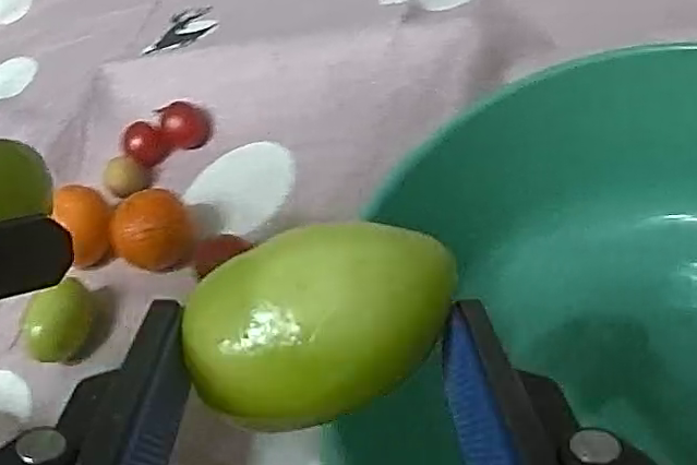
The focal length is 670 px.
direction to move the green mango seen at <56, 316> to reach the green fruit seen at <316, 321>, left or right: right
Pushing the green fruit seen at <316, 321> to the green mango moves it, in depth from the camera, farther
